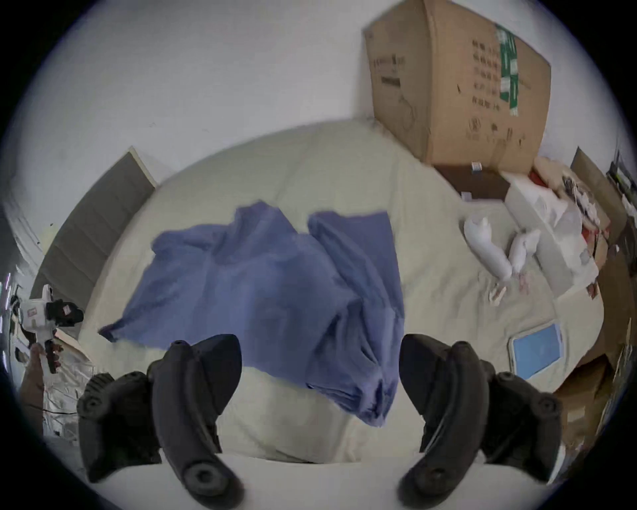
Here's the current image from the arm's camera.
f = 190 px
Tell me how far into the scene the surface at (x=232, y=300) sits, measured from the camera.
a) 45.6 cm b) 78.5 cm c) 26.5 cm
c)
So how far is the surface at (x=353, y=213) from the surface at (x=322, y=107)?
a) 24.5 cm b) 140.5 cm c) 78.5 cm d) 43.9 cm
c)
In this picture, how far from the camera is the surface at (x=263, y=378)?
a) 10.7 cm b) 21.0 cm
b)
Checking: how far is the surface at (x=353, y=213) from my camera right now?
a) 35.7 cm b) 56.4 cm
a)
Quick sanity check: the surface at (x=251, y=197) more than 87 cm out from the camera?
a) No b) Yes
a)
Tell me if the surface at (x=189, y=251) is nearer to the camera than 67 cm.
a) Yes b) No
a)
